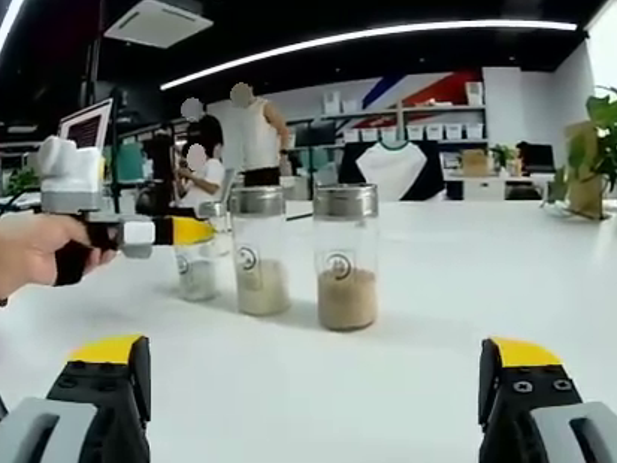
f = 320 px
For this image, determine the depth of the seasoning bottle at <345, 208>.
From the lens, the seasoning bottle at <345, 208> is about 0.244 meters away.
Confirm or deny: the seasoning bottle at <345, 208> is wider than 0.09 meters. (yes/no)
No.
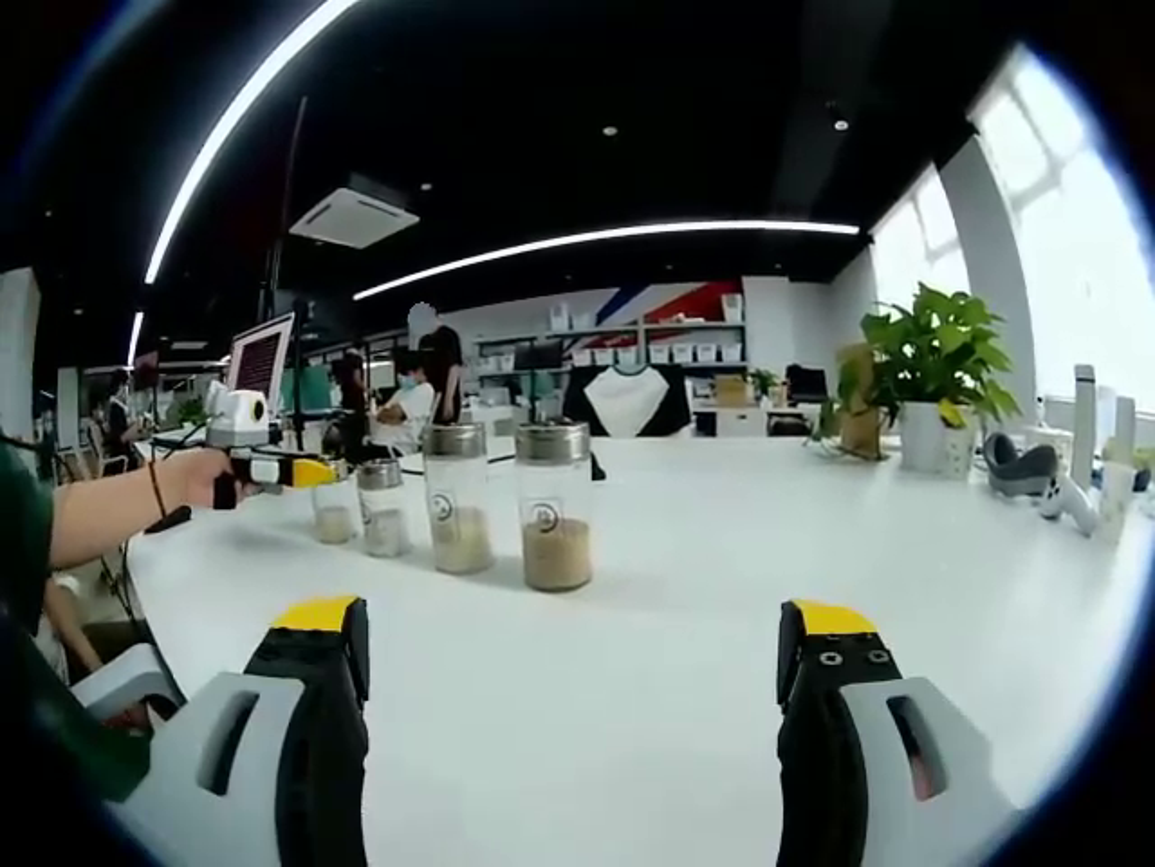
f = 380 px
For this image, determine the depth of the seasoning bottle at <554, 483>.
From the lens, the seasoning bottle at <554, 483> is about 0.270 meters away.
